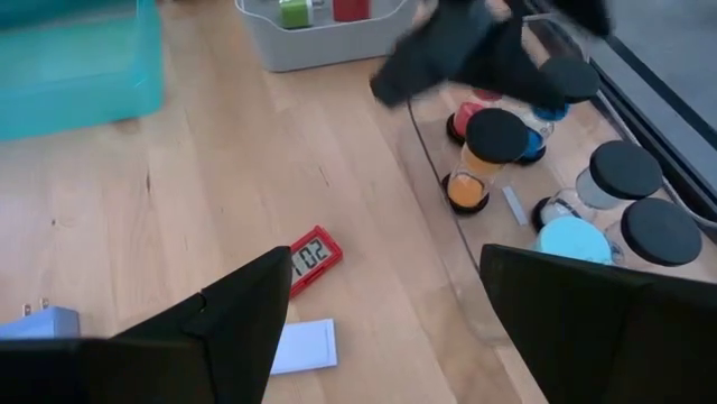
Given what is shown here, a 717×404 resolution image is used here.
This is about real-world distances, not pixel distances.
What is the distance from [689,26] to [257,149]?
2.244 meters

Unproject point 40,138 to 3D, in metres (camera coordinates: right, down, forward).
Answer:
(-0.332, -0.065, 0.378)

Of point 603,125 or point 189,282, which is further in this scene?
point 603,125

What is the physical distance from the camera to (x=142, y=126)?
0.386 m

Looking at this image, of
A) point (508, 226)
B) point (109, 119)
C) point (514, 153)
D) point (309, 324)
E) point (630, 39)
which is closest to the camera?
point (514, 153)

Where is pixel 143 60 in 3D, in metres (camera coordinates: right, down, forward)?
(-0.211, -0.139, 0.356)

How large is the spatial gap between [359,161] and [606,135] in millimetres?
269

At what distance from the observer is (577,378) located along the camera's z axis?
6.9 centimetres

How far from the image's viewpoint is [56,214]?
13.41 inches

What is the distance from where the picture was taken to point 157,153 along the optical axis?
1.220 feet

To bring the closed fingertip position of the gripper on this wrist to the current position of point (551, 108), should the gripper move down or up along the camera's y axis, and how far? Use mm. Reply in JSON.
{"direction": "up", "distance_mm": 70}

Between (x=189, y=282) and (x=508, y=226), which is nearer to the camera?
(x=189, y=282)

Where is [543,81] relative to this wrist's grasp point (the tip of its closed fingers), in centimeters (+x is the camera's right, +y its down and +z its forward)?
(8.6, -8.0, 7.9)

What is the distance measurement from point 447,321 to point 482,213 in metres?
0.108

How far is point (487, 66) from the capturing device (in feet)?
0.635

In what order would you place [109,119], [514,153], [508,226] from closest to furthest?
1. [514,153]
2. [508,226]
3. [109,119]

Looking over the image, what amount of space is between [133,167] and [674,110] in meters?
1.925

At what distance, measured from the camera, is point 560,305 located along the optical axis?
0.072 m

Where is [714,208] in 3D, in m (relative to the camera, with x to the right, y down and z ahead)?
(0.333, 0.007, 0.337)

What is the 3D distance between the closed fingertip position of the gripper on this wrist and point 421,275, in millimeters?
222

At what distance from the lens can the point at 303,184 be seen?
0.359m

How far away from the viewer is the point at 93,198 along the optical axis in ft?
1.144

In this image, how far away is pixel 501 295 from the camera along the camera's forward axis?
0.314 ft

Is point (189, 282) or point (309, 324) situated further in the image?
point (189, 282)

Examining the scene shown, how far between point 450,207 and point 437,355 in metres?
0.134

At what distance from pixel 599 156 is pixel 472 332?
0.166 metres

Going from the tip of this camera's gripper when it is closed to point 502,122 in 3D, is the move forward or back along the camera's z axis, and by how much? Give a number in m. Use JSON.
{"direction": "forward", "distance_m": 0.158}
